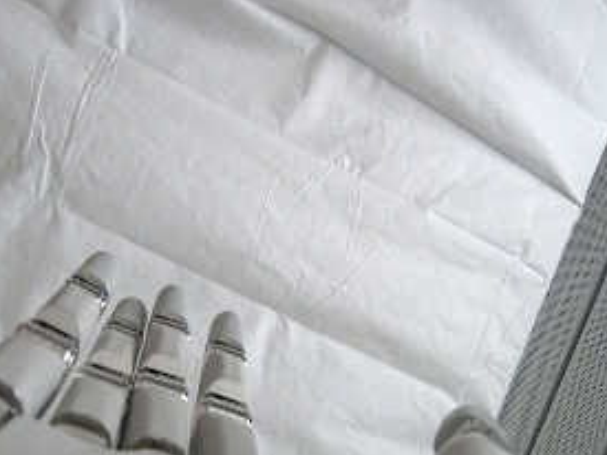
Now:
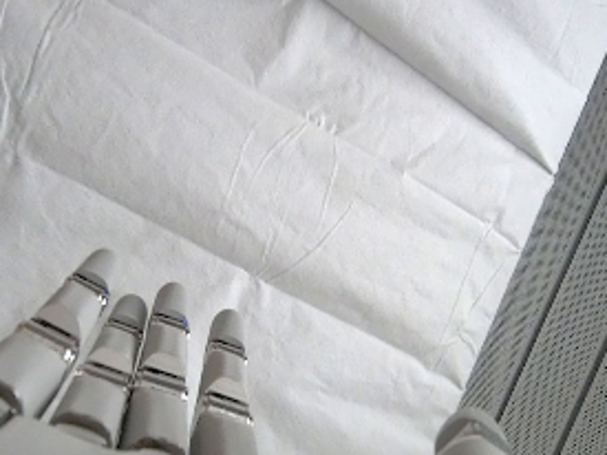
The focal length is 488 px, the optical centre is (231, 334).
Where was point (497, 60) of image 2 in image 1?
[519, 97]
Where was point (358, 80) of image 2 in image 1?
[380, 122]
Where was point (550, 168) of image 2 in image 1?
[576, 200]
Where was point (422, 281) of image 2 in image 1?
[449, 315]
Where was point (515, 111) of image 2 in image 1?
[538, 145]
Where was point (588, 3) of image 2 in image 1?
out of view
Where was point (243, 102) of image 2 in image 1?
[269, 149]
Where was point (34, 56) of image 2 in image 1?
[71, 117]
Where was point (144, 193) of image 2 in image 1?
[175, 240]
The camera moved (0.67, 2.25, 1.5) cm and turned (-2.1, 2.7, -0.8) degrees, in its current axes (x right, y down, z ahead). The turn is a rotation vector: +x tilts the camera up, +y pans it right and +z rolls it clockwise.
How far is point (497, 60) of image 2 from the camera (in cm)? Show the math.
Match in image 1: (519, 97)
Lens distortion: small, but non-square pixels can throw off triangulation
Depth ≈ 65.1 cm
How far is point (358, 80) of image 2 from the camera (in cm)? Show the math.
Match in image 1: (380, 122)
Lens distortion: small, but non-square pixels can throw off triangulation
Depth ≈ 62.2 cm
